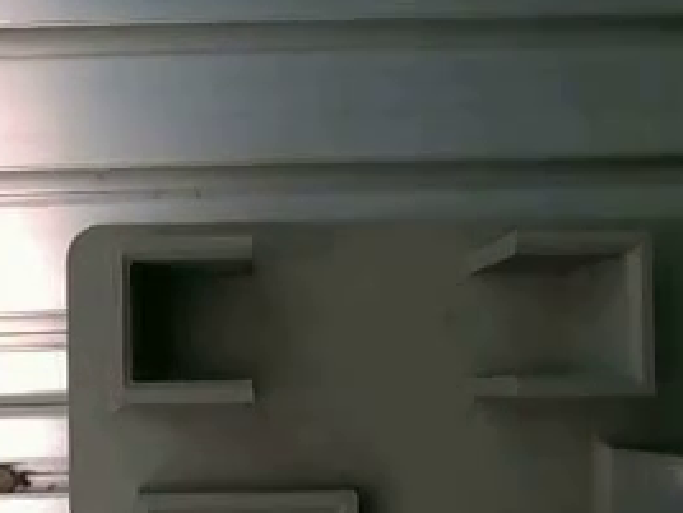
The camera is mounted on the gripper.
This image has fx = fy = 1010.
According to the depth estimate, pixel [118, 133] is 10.9 in from the camera.
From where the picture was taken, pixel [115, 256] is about 9.0 in away.
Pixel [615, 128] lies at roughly 11.6 in from the camera.
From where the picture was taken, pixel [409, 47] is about 11.5 in away.
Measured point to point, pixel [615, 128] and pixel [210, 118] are 4.4 in apart.
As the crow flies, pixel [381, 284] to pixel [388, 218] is 0.8 in.
